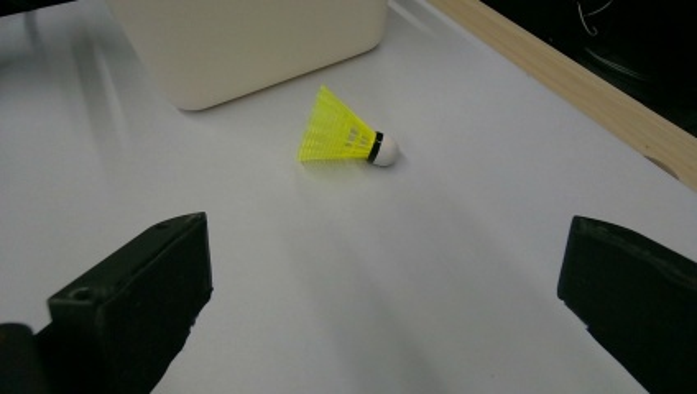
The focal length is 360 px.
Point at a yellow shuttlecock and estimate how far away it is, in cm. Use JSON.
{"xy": [339, 138], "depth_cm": 29.1}
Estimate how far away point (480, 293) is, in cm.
24.5
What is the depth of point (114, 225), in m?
0.277
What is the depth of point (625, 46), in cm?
140.0
